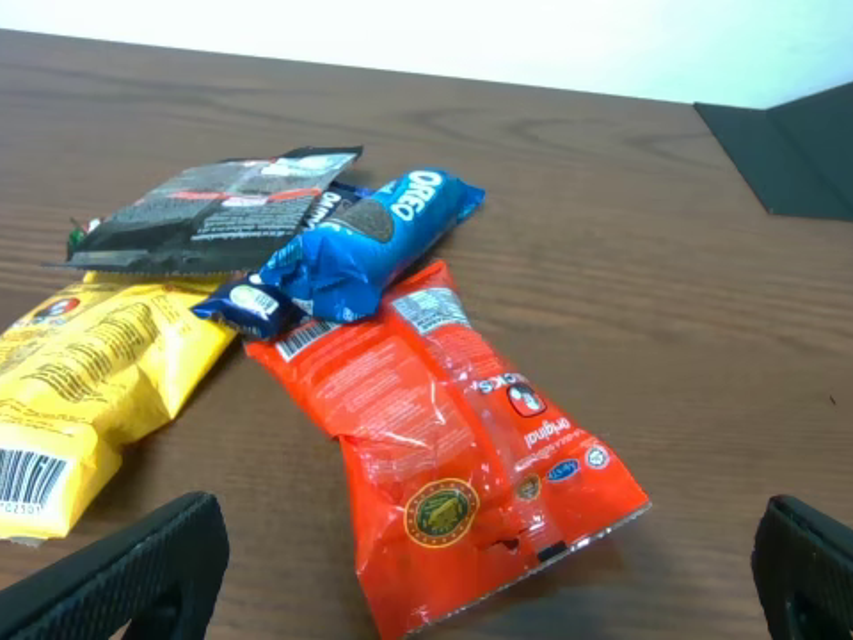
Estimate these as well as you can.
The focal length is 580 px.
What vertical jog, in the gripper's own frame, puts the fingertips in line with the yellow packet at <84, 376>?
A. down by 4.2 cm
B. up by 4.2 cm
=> A.
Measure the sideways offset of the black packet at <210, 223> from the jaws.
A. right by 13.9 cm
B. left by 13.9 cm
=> B.
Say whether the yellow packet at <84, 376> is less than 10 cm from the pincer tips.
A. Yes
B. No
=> B.
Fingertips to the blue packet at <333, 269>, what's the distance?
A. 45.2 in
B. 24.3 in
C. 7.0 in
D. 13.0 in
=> C.
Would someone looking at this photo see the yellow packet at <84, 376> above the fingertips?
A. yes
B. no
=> A.
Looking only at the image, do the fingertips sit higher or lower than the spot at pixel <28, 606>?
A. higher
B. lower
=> A.
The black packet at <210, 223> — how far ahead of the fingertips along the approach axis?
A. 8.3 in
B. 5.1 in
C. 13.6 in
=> A.
